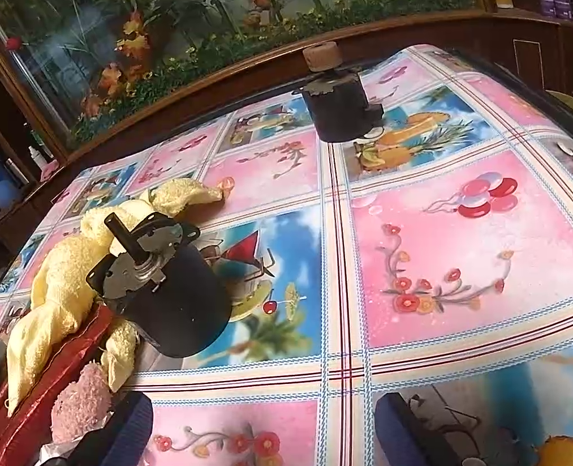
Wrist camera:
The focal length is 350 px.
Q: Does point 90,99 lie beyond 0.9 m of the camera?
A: Yes.
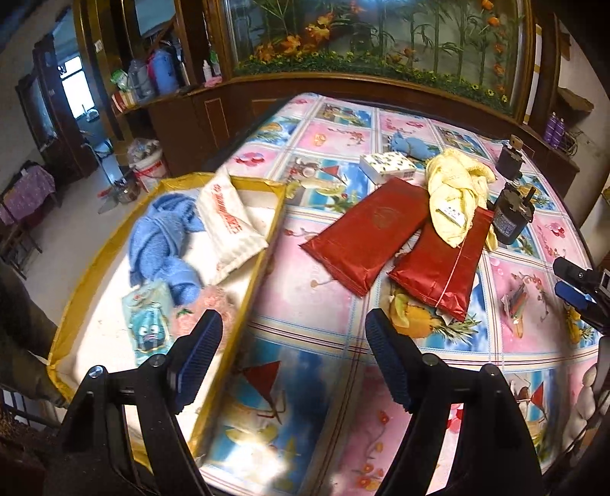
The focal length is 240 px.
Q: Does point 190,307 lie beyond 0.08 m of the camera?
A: Yes.
